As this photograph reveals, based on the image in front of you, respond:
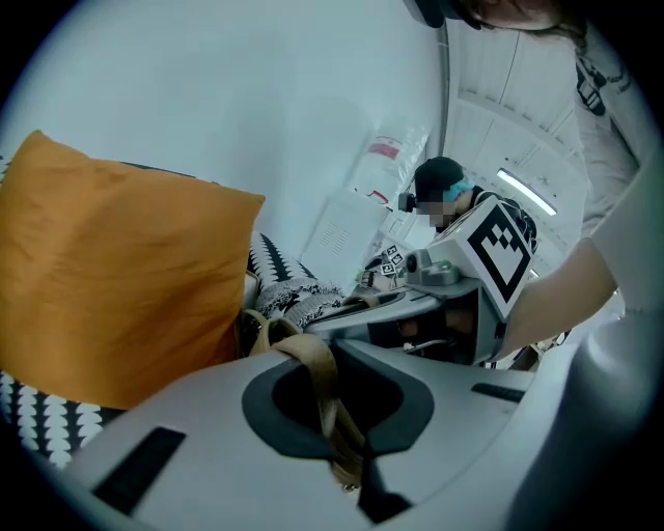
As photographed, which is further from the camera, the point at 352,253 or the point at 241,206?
the point at 352,253

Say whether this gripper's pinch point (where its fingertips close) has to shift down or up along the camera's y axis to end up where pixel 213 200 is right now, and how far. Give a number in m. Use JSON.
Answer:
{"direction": "up", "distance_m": 0.153}

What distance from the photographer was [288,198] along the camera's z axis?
0.636 meters

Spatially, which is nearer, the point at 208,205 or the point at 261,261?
the point at 208,205

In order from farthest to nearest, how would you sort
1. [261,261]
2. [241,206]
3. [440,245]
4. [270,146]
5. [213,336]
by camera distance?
1. [270,146]
2. [261,261]
3. [241,206]
4. [213,336]
5. [440,245]

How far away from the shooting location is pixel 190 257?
0.532 feet

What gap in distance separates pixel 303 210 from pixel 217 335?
66.5cm

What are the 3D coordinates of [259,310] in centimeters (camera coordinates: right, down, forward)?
(-13.6, 8.7, 27.5)

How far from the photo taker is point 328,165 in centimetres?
69.0

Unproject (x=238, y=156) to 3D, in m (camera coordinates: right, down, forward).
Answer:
(-0.289, -0.335, 0.383)

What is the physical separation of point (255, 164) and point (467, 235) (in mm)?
591

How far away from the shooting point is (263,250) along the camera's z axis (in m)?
0.374

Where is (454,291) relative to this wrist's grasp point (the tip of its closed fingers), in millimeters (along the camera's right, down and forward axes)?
(78, -34, -17)

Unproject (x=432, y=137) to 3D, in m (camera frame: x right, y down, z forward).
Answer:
(1.762, -2.252, 2.030)

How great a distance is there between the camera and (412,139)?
0.631 meters

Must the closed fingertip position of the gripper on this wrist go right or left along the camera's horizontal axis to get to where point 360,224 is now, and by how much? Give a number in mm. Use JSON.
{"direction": "right", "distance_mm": 128}

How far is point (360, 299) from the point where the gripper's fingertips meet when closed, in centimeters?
6.4

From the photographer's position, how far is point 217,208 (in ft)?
0.664

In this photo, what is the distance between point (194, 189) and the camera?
0.178 meters

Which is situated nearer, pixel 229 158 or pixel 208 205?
pixel 208 205

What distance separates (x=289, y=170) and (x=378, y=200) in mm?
452

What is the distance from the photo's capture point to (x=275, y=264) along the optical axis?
13.45 inches

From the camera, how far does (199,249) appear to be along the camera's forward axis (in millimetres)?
173

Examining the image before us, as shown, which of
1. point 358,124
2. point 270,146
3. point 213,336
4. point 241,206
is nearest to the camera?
point 213,336

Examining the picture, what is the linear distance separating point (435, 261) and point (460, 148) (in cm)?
401.3

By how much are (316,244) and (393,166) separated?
56.9 centimetres

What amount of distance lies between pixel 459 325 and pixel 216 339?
279 mm
